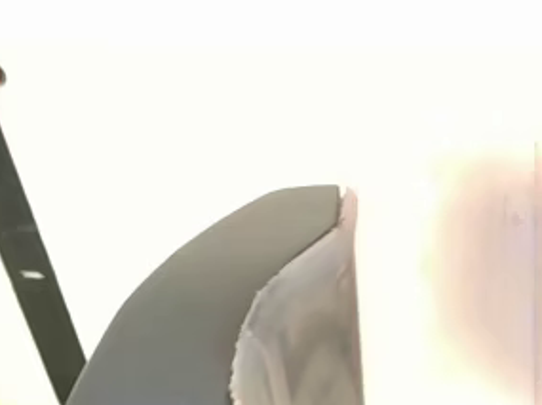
| real distance the surface at x=90, y=295 to the surface at x=105, y=289 | 0.7 centimetres |
| lens-to-surface at x=364, y=158 distance | 22.0 centimetres |
| the surface at x=90, y=295 depth beyond the surface at x=497, y=50 | 7.6 centimetres |
| the surface at x=525, y=135 camera range | 20.4 centimetres |
| the surface at x=402, y=63 observed depth | 20.6 centimetres |
| lens-to-surface at x=324, y=96 distance | 21.6 centimetres |
| camera depth of the surface at x=105, y=289 | 26.9 centimetres |
